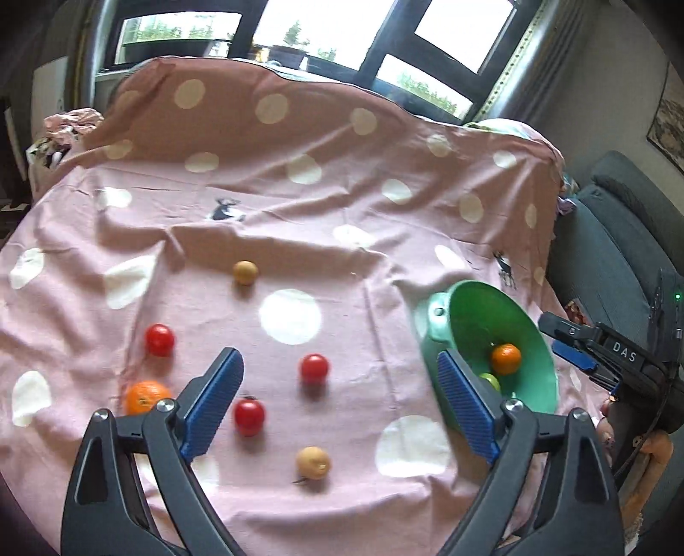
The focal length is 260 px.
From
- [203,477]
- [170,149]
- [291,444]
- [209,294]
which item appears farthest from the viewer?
[170,149]

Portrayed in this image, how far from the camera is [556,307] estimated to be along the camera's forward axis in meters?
0.541

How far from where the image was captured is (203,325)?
8.93 inches

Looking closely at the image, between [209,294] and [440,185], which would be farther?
[440,185]

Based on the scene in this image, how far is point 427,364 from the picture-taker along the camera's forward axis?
0.815 ft

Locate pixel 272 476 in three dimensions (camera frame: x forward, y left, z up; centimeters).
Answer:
(15.8, 5.6, -15.5)

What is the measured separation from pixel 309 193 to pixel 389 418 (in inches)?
14.24

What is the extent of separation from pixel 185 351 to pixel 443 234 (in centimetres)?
51.3

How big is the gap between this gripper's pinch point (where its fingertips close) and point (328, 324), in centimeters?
15.3

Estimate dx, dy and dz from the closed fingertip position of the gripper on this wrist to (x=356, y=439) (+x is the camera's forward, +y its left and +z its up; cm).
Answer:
(7.0, -1.2, -10.5)

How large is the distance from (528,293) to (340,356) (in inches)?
21.46

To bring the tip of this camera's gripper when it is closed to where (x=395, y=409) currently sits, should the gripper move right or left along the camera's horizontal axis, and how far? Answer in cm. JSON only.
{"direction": "right", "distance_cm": 4.9}

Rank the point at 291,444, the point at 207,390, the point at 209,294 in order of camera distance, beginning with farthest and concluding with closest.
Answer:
1. the point at 209,294
2. the point at 291,444
3. the point at 207,390

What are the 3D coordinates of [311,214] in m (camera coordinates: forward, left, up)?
(0.396, 0.050, 0.102)

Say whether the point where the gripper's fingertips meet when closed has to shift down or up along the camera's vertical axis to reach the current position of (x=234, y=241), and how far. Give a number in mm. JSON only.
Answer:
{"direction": "up", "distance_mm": 78}

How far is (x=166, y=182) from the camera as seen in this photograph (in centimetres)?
33.6

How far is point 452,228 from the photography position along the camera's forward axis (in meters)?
0.546

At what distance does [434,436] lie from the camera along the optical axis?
197 millimetres

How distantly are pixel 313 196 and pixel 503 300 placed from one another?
34.2 centimetres

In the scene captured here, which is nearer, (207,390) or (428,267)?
(207,390)

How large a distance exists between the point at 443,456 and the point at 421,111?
1480 millimetres

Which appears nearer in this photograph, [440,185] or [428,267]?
[428,267]

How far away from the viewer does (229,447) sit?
163 mm

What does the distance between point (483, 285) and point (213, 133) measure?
54.3 cm

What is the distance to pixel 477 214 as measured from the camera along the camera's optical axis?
0.556m

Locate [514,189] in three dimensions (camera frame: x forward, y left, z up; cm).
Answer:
(53.5, -43.7, 23.1)

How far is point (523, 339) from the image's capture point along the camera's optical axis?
12.17 inches
